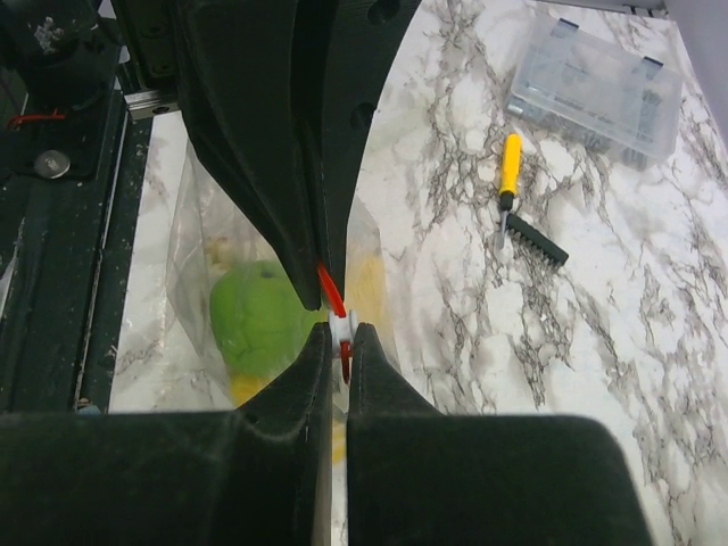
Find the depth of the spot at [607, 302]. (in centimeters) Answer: about 47.3 cm
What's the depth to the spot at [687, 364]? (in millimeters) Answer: about 463 mm
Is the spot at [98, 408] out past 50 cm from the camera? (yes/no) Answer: no
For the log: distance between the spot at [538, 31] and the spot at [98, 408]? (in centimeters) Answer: about 61.6 cm
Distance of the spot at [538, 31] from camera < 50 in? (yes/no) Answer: yes
